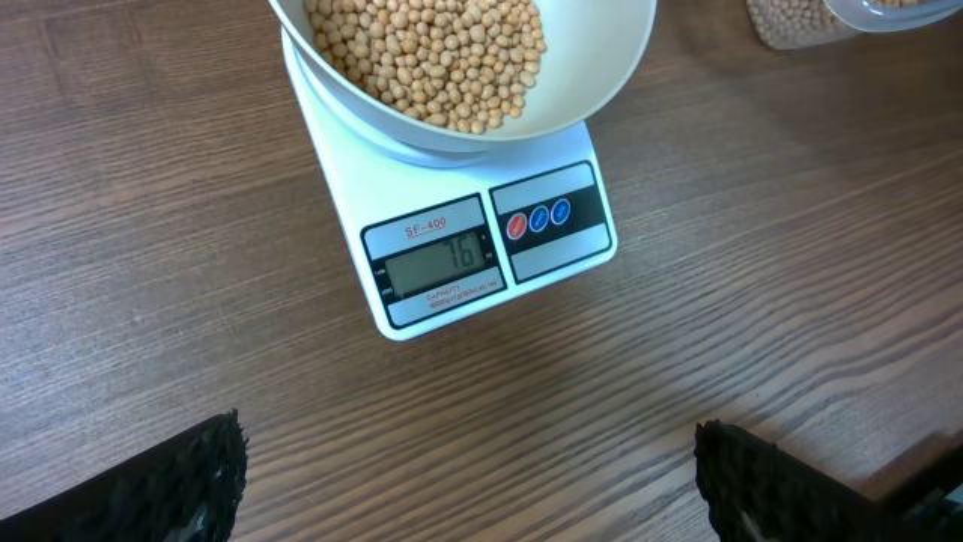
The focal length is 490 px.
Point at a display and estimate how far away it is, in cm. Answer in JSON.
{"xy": [440, 262], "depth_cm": 25.9}
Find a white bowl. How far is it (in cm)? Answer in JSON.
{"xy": [596, 29], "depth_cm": 23.5}
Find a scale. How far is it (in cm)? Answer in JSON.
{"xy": [476, 226], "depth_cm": 26.5}
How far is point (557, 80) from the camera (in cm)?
24.6
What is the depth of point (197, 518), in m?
0.083
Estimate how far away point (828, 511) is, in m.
0.065
